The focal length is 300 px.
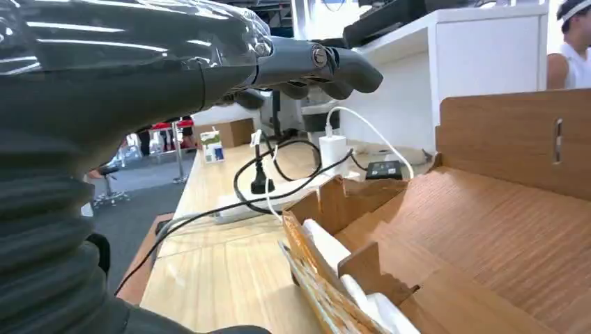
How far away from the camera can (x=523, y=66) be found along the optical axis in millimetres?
451

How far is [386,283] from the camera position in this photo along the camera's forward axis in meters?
0.16

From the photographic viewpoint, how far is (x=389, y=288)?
6.28 inches

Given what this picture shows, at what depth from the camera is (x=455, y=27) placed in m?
0.41

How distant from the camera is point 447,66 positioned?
1.389ft

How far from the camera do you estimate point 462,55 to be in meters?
0.42

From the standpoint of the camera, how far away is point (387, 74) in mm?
824

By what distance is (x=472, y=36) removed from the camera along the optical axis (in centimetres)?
42.2

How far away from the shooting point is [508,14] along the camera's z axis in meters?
0.43
